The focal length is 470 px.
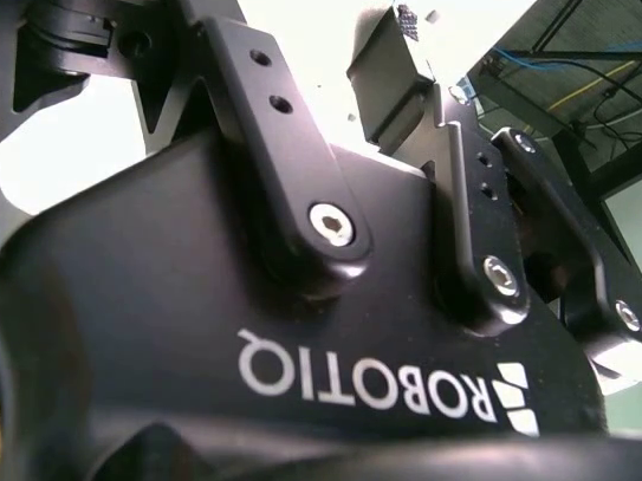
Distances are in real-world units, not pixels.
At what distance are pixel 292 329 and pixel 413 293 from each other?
1.03 inches

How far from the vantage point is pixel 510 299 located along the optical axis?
0.086 m

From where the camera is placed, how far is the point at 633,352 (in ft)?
0.341

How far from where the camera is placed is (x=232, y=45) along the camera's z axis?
91mm

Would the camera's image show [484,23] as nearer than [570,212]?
No

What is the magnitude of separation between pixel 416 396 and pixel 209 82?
6.8 cm

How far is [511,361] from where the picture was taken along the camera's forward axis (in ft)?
0.280

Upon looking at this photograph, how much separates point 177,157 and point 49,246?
0.086 ft

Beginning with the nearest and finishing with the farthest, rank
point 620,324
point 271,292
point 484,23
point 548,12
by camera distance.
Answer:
1. point 271,292
2. point 620,324
3. point 484,23
4. point 548,12

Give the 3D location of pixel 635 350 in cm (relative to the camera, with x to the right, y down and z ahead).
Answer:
(6.9, 2.4, 10.3)

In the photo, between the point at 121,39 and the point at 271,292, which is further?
the point at 121,39

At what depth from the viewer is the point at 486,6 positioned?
0.244 m

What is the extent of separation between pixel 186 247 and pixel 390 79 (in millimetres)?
114

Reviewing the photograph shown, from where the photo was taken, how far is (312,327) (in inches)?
2.72

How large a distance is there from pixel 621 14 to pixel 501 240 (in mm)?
1324

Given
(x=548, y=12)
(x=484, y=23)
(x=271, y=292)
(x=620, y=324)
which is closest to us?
(x=271, y=292)

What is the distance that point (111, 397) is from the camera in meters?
0.052

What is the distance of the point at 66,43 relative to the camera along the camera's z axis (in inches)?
4.08

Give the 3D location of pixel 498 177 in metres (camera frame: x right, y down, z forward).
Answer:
(0.042, -0.015, 0.113)

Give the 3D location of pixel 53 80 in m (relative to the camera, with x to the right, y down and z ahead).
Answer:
(-0.064, -0.038, 0.109)

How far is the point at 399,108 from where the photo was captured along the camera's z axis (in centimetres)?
15.2

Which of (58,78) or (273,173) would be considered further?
(58,78)

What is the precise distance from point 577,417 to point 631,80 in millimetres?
1545
